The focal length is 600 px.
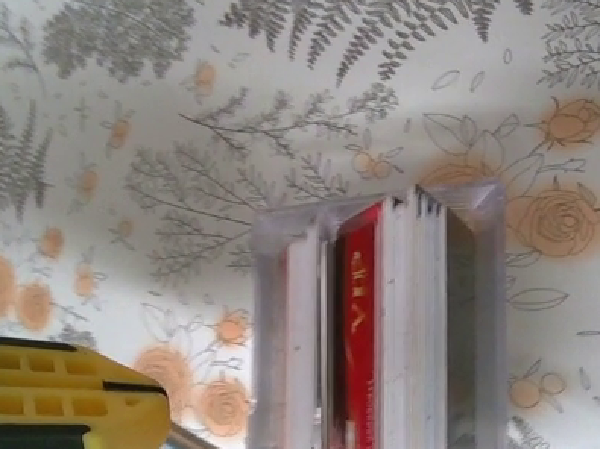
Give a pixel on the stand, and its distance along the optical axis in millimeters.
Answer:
(482,345), 232 millimeters

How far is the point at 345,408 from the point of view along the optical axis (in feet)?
0.690

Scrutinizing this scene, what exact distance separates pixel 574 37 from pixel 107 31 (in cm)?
25.8

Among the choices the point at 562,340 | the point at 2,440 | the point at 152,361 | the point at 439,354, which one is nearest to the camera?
the point at 2,440

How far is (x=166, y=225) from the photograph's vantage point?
1.040ft

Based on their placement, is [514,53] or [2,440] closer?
[2,440]

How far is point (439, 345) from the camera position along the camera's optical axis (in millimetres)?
178

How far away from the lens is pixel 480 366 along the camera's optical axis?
0.230 metres

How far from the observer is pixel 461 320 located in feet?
0.763

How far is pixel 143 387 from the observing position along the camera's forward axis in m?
0.197

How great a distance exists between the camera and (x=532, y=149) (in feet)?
0.772

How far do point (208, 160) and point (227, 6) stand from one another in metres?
0.082

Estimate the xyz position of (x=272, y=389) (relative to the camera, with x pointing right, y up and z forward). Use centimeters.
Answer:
(-1.3, -7.7, 27.2)

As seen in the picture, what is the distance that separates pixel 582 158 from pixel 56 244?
0.285 meters

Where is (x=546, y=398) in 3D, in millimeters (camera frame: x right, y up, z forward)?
(93, -66, 217)

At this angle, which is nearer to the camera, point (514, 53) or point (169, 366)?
point (514, 53)

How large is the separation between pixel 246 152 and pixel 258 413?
0.417 ft

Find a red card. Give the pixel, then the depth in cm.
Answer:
[357,329], 20.5 cm

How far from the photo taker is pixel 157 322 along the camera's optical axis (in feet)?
1.016
